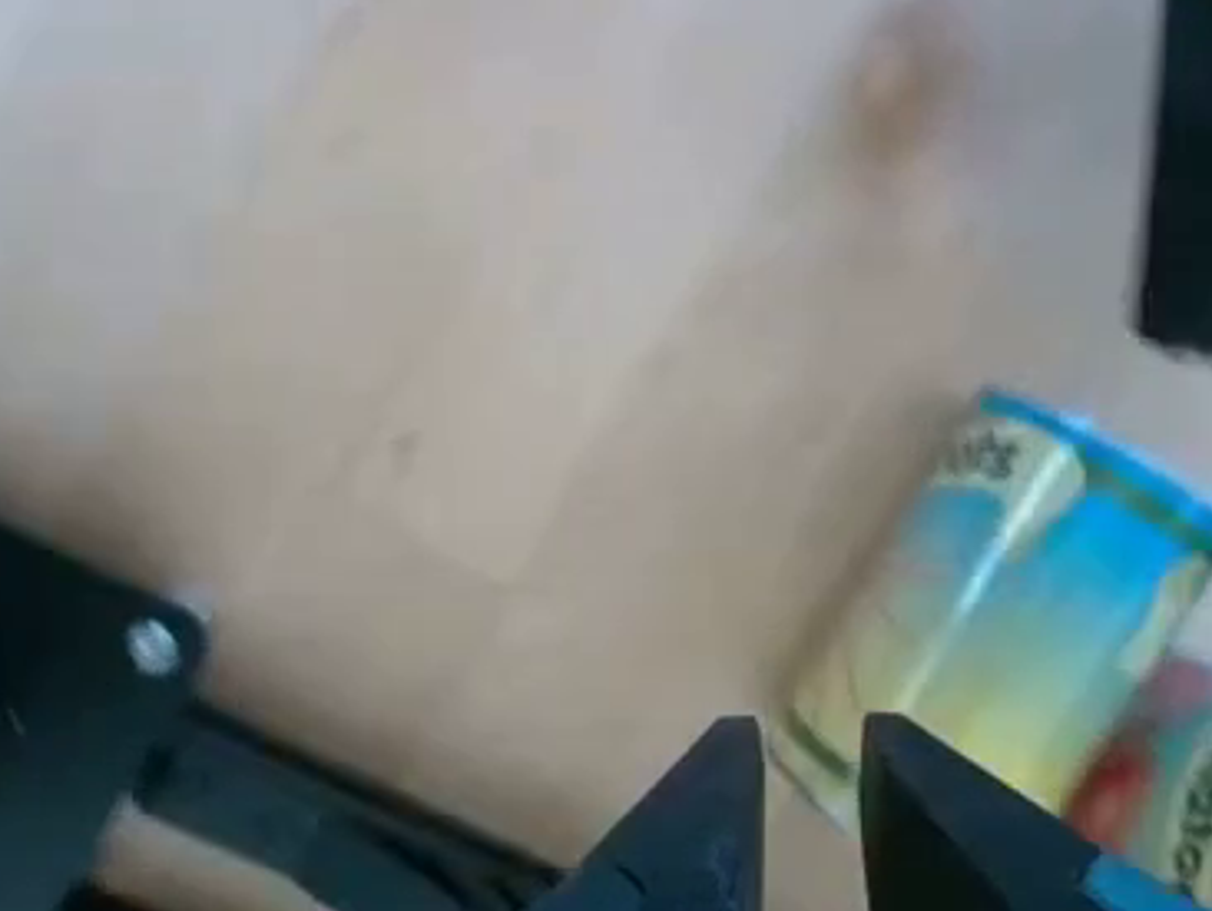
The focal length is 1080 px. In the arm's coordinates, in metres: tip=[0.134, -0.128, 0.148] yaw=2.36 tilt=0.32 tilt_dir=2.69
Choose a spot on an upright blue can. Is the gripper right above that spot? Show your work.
Upright blue can: pixel (1038, 614)
Going straight down, the gripper lands at: (543, 500)
Offset right in the picture: about 0.090 m
Offset up in the picture: about -0.017 m
Picture right, in the arm's axes = (cos(yaw), sin(yaw)) = (cos(2.36), sin(2.36)) = (-0.710, 0.704)
Picture up, in the arm's axes = (-sin(yaw), cos(yaw)) = (-0.704, -0.710)
Move = offset right * picture right + offset up * picture up = 0.090 * (-0.710, 0.704) + (-0.017) * (-0.704, -0.710) = (-0.052, 0.075) m
Target = tip + move = (0.134, -0.128) + (-0.052, 0.075) = (0.082, -0.053) m
Distance to move = sqrt((-0.052)^2 + 0.075^2) = 0.091 m
Lined up (within 0.02 m)? 0.091 >= 0.02, so no
